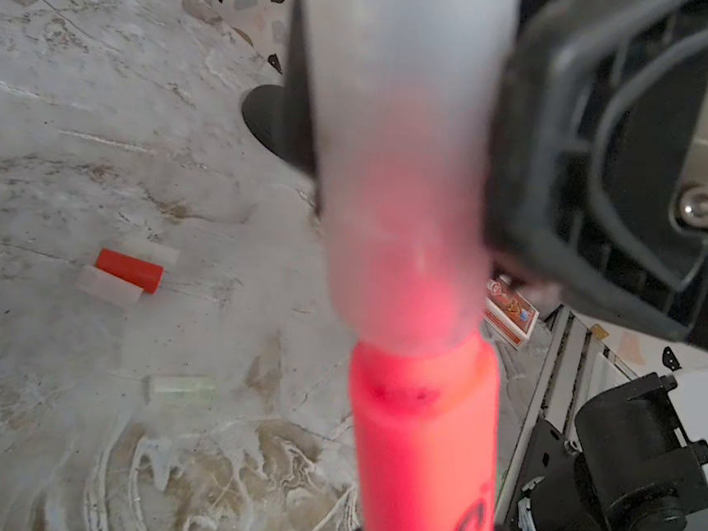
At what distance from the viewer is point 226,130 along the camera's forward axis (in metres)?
0.557

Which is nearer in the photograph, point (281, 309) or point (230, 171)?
point (281, 309)

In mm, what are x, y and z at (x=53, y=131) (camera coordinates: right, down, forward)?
(-216, -93, 445)

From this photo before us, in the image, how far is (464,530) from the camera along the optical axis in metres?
0.058

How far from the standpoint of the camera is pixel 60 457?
310mm

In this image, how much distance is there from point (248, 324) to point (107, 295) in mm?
93

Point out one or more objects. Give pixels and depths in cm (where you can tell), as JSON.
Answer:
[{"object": "small clear cap", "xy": [180, 386]}, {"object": "frosted translucent pen cap", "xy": [411, 71]}, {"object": "red-orange cap", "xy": [126, 271], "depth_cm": 38.1}]

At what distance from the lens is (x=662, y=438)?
0.336 m

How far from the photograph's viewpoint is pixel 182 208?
0.461 metres

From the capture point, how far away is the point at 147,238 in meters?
0.425

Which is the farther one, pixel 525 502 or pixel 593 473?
pixel 525 502

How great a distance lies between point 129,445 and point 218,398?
0.190 feet

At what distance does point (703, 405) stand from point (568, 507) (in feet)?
0.381

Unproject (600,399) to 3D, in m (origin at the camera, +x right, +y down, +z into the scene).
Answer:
(0.176, 0.090, 0.375)

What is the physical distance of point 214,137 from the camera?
1.771 feet

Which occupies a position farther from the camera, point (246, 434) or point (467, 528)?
point (246, 434)

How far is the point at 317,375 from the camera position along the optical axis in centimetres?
42.4

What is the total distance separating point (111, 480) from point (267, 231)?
9.01 inches
